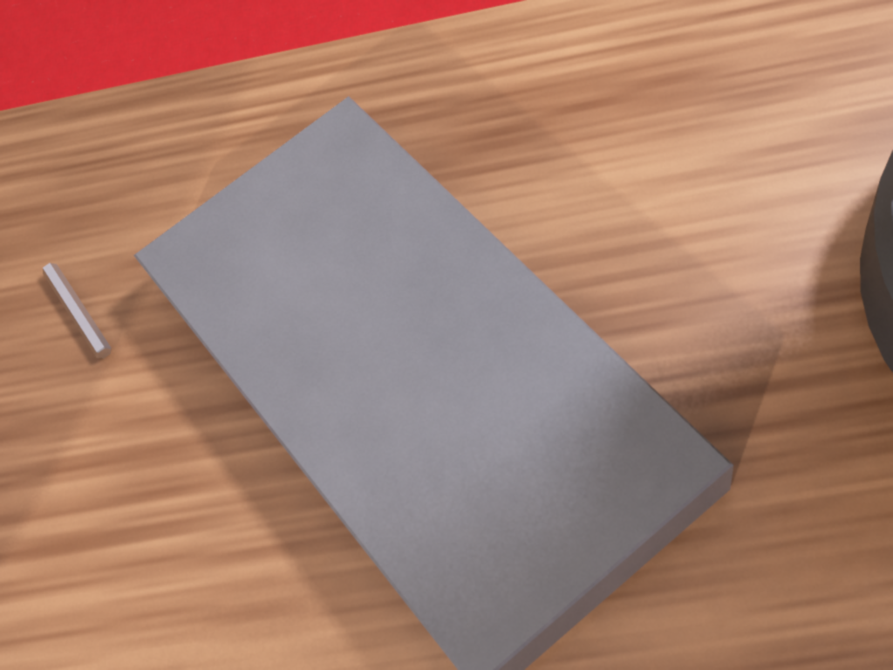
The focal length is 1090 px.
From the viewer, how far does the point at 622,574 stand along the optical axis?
299 millimetres

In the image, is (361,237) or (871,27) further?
(871,27)

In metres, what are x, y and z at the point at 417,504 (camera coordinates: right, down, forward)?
(-0.008, 0.047, 0.306)

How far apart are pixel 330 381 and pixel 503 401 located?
5.3 cm

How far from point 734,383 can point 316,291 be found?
0.131 m

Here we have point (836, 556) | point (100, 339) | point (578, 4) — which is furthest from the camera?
point (578, 4)

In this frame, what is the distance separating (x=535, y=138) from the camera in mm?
383

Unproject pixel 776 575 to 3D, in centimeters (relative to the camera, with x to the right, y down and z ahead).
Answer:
(9.1, 6.6, 30.1)

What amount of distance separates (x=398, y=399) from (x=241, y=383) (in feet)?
0.165

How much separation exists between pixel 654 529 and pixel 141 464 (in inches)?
6.53

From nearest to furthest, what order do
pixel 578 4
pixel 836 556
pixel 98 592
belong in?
pixel 836 556 < pixel 98 592 < pixel 578 4

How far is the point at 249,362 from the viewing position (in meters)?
0.337

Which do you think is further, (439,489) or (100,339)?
(100,339)

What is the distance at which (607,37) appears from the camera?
39.8cm

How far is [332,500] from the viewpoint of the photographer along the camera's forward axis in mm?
311

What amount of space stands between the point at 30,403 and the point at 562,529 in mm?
190

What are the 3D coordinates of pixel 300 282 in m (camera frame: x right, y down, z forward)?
(-0.046, -0.017, 0.347)

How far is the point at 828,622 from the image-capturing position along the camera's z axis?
0.293 metres

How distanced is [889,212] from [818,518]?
8.8 centimetres

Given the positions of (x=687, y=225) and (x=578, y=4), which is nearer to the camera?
(x=687, y=225)

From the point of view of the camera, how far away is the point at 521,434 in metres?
0.310

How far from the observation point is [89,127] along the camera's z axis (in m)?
0.424

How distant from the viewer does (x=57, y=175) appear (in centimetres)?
41.6
